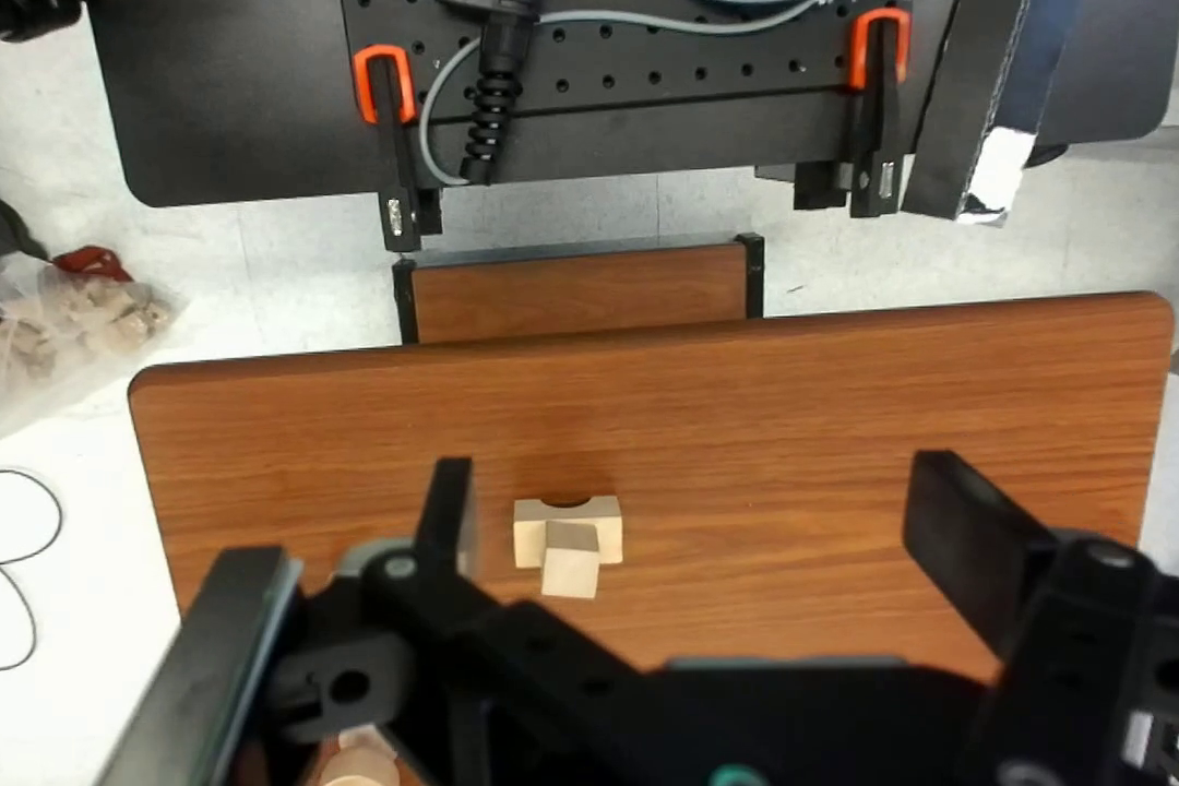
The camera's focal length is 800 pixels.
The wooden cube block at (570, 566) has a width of 30 mm.
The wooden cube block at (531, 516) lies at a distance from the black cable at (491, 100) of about 225 mm.
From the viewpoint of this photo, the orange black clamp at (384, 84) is 419 mm away.
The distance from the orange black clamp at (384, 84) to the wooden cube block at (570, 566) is 273 mm.
